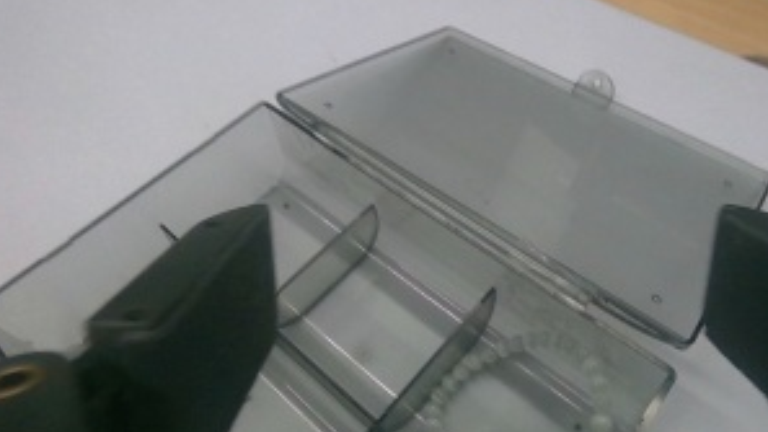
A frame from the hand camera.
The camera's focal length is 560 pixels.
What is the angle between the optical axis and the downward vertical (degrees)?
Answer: 36°
